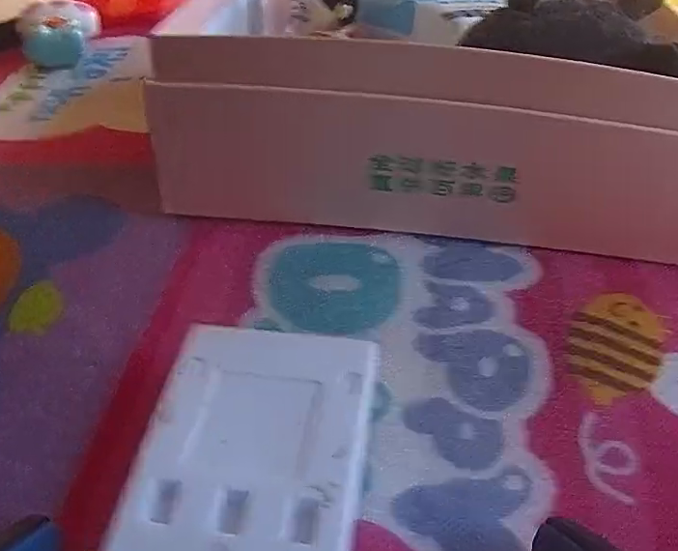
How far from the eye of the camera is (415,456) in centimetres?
17.2

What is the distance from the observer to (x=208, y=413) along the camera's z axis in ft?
0.516

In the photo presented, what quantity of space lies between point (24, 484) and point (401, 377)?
0.103 meters

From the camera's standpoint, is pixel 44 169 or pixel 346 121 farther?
pixel 44 169

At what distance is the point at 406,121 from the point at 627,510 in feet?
0.426

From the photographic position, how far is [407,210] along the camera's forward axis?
0.785 ft

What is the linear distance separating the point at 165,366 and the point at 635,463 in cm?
12.9

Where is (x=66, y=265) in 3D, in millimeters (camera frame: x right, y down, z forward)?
(-92, -5, 233)

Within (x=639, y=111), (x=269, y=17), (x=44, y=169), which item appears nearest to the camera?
(x=639, y=111)

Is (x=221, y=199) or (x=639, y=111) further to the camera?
(x=221, y=199)

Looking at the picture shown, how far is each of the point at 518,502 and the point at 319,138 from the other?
0.415ft

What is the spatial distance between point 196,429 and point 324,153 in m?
0.109

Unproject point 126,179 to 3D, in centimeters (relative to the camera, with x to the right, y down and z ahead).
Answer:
(-8.4, -4.0, 27.9)

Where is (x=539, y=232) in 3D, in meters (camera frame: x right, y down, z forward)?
(0.067, -0.015, 0.237)

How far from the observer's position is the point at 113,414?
0.181 m

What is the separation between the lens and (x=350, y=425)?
155 millimetres

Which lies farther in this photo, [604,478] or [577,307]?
[577,307]

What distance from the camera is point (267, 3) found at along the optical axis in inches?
14.30

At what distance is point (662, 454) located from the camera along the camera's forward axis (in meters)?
0.171

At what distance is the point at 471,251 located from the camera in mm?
239

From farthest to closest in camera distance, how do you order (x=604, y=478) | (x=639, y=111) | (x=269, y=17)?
(x=269, y=17) → (x=639, y=111) → (x=604, y=478)

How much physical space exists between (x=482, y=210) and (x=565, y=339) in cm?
5.3

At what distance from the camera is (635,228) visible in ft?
0.753
